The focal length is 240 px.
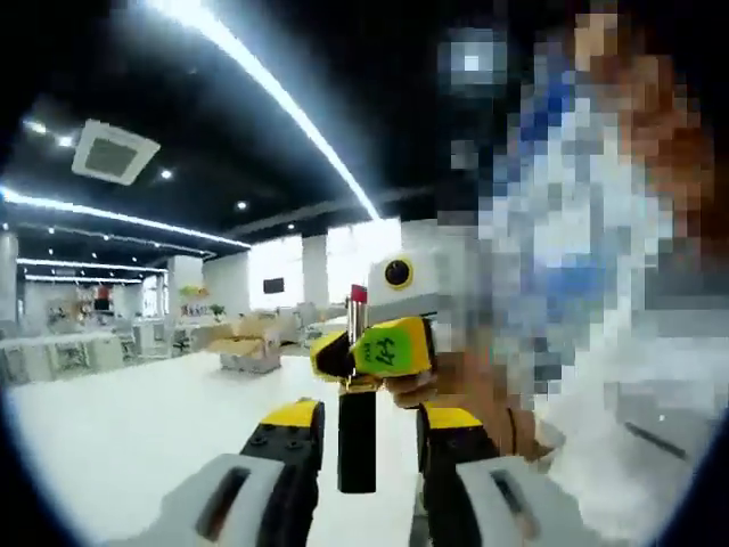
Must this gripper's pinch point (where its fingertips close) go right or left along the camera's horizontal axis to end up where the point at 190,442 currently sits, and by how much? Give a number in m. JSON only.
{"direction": "left", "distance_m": 0.347}

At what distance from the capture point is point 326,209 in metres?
4.788

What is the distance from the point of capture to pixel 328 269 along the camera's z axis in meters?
5.837

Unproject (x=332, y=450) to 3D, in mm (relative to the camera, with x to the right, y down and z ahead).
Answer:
(-66, 282, 343)

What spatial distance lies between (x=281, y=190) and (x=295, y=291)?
2.799m

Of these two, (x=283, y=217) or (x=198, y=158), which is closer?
(x=198, y=158)

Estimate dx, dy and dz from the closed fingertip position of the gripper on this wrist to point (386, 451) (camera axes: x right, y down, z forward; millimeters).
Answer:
(30, 225, 210)

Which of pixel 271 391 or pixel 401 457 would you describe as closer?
pixel 401 457

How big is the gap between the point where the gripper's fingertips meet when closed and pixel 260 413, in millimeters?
507

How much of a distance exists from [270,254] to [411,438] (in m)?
6.676

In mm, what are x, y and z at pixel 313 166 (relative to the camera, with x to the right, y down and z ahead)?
(-882, -1887, 3357)

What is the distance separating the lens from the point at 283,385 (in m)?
0.679

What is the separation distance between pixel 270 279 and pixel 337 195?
3.093 meters

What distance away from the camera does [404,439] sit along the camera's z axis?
1.211ft

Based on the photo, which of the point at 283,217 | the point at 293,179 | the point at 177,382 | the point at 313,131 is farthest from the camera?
the point at 283,217

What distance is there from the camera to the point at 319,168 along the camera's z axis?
3.413 m

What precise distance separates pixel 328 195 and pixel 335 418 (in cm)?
451.8

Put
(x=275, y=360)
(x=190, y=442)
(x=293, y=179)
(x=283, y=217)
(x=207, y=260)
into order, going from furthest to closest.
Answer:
(x=207, y=260) > (x=283, y=217) > (x=293, y=179) > (x=275, y=360) > (x=190, y=442)

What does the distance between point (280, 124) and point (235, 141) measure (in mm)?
665

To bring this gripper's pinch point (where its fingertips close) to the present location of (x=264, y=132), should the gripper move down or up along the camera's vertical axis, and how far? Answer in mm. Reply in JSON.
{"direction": "up", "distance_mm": 1976}

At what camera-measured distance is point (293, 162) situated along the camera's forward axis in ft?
10.290

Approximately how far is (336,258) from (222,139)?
397.6cm

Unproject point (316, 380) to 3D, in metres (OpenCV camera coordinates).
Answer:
(-0.177, 0.303, 0.733)

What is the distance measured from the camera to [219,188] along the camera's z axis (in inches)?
128.46

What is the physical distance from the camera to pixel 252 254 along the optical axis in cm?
641.6

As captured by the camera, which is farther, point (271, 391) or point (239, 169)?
point (239, 169)

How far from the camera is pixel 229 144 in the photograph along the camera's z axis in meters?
2.305
